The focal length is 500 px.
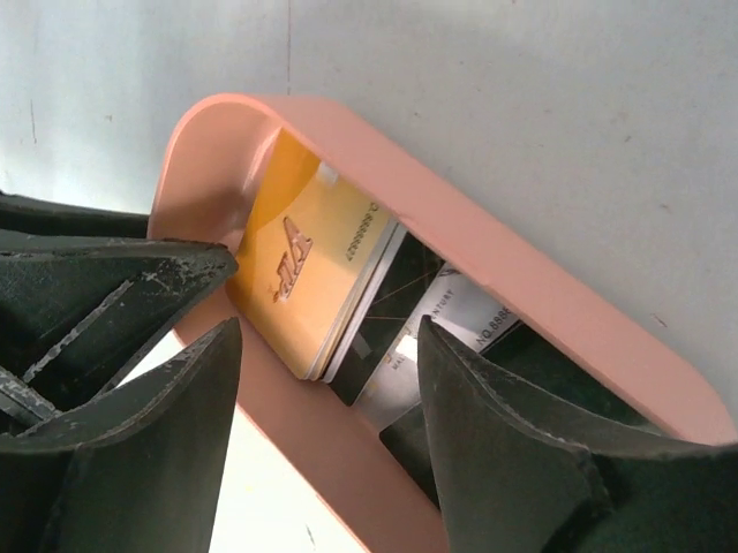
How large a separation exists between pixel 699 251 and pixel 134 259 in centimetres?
16.4

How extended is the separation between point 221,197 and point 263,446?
0.420 feet

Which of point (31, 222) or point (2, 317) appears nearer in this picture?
point (2, 317)

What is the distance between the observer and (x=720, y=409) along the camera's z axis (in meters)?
0.121

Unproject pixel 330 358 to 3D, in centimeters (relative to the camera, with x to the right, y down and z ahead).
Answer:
(-1.4, 3.0, 18.0)

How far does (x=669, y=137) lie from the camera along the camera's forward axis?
125 millimetres

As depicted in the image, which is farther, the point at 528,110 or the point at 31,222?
the point at 31,222

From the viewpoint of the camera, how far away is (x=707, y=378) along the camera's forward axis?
0.437ft

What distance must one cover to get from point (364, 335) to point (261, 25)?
11.9 centimetres

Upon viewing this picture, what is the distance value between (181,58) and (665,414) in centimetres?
21.1

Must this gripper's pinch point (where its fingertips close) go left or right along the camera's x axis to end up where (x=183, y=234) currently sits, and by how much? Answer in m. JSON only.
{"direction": "left", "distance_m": 0.057}

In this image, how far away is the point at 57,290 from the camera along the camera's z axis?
152 mm

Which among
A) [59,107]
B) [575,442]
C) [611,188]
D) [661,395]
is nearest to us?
[575,442]

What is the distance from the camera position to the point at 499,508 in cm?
8.1

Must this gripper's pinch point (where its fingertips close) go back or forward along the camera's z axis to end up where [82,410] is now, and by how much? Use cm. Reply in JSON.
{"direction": "back", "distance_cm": 6.8}

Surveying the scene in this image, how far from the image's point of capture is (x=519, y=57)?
13.8cm

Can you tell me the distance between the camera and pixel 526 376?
14.2 centimetres

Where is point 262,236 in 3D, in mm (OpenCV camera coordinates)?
(-40, -15, 181)

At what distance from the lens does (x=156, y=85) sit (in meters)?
0.219

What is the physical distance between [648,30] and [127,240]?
160 millimetres

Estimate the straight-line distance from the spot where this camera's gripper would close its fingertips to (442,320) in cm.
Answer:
3.6

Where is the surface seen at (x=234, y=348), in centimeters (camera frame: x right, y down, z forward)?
(-3.8, 2.0, 13.9)

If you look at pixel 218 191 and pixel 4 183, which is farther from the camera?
pixel 4 183

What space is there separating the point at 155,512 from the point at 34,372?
0.098 metres

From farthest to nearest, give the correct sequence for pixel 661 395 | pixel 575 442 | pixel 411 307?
pixel 411 307 > pixel 661 395 > pixel 575 442

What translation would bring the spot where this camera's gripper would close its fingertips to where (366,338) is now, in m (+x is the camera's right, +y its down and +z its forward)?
(0.011, 0.004, 0.021)

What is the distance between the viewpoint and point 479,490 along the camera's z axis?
9.2 centimetres
